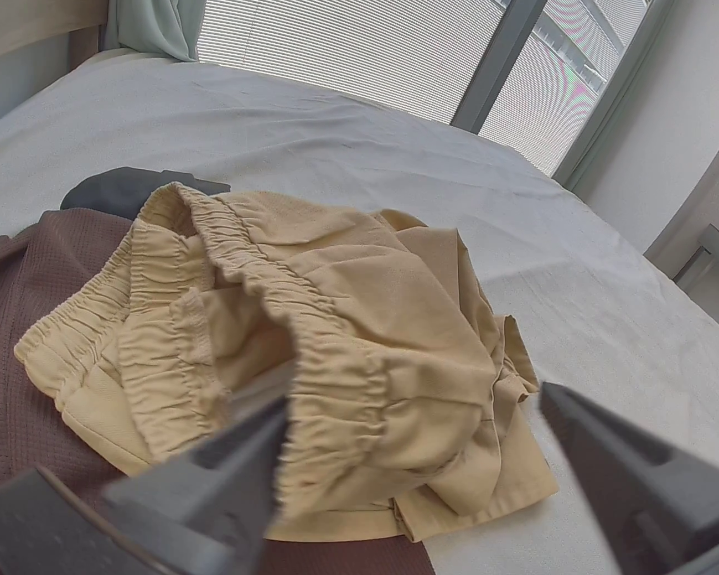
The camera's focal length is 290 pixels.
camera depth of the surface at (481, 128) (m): 1.291
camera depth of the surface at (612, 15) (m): 0.800
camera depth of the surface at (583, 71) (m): 1.102
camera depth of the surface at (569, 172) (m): 1.556
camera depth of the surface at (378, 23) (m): 0.862
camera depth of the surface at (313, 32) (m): 0.832
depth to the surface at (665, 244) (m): 1.316
